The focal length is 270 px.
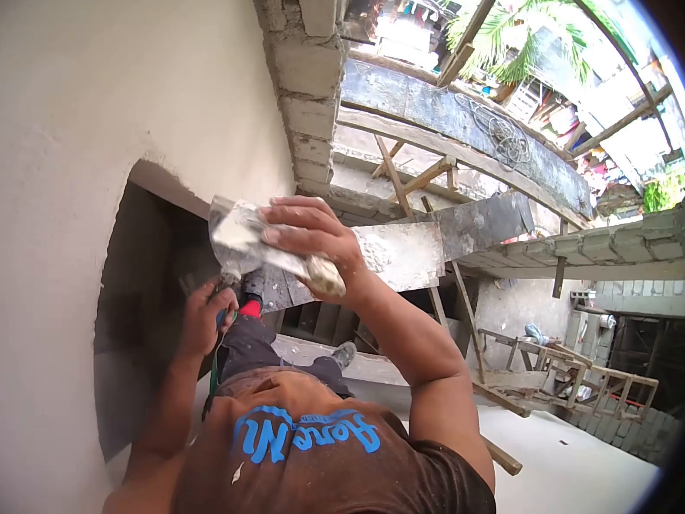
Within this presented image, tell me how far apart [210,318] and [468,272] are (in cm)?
270.2

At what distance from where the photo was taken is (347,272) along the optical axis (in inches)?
10.78

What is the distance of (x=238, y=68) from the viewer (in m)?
0.329

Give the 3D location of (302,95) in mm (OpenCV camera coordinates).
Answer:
(-96, -436, 624)

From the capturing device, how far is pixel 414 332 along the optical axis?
338 millimetres

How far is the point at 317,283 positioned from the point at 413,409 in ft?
0.846

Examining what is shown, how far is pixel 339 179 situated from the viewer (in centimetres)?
267.4

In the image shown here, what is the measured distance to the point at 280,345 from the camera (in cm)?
131.8

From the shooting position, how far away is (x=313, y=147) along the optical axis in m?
0.931

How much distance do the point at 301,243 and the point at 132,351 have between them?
6.741ft

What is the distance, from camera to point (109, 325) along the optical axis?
1205 mm

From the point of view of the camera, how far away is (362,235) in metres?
1.432

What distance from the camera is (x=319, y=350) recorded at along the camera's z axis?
1.368m

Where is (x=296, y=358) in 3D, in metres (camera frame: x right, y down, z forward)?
(-0.244, 0.561, 1.388)

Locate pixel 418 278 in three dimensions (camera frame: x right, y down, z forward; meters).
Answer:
(0.432, 0.120, 1.465)
